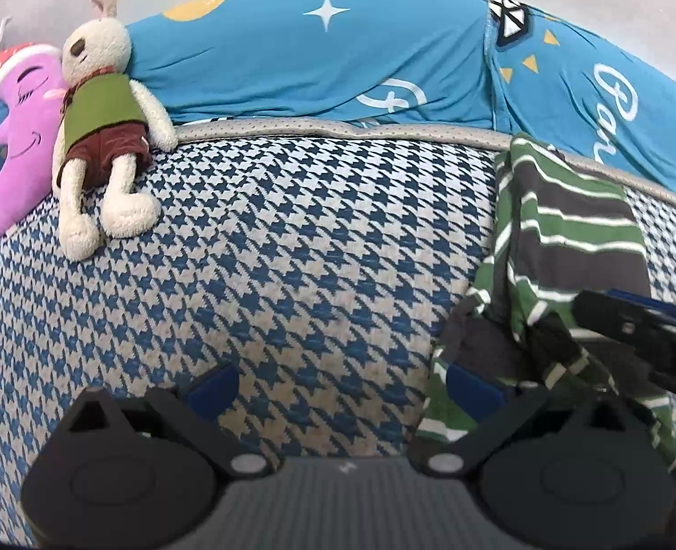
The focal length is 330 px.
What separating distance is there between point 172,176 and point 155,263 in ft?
0.38

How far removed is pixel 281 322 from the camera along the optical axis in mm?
206

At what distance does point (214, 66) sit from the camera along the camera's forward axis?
332 mm

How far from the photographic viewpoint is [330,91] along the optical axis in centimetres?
33.7

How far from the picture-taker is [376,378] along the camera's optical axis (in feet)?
0.59

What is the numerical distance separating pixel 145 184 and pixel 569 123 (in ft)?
1.59

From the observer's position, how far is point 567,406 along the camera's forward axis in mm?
75

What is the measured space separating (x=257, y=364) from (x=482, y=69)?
36.2 centimetres

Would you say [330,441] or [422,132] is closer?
[330,441]

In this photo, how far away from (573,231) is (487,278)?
0.10 metres

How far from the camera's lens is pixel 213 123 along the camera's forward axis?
351mm

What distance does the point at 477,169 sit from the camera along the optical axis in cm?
29.1

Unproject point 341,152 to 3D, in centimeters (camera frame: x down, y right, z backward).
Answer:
(-12.1, 0.3, -31.4)

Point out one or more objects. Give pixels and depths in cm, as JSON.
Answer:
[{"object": "bed", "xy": [295, 247], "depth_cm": 24.2}, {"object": "rabbit", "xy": [103, 131], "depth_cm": 26.7}]

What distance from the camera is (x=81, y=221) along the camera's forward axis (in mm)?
221

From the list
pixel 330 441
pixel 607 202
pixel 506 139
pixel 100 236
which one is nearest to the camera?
pixel 330 441

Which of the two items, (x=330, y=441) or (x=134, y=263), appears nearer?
(x=330, y=441)

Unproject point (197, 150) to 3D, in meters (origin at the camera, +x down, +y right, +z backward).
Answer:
(-0.141, -0.158, -0.334)
